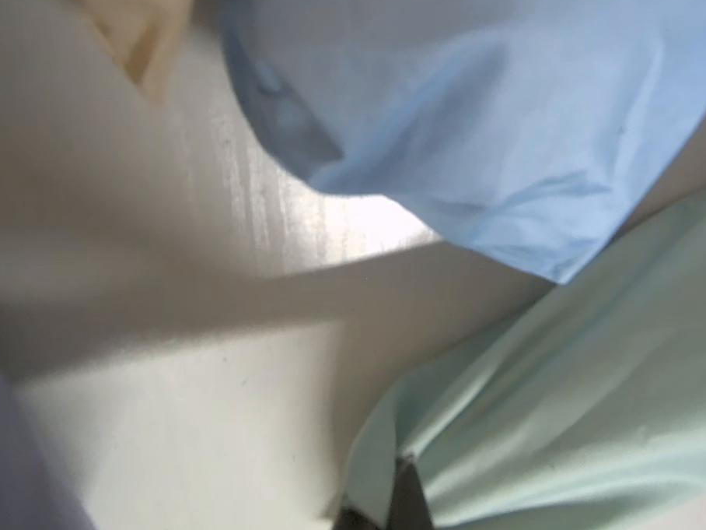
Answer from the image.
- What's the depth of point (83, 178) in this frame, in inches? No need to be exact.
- 3 in.
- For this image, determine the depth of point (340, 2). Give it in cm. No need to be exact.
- 5 cm.
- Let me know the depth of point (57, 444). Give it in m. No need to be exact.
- 0.11 m.
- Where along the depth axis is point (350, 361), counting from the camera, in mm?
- 129 mm.
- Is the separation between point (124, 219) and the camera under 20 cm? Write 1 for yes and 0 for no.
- 1
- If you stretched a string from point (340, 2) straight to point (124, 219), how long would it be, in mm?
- 61 mm.
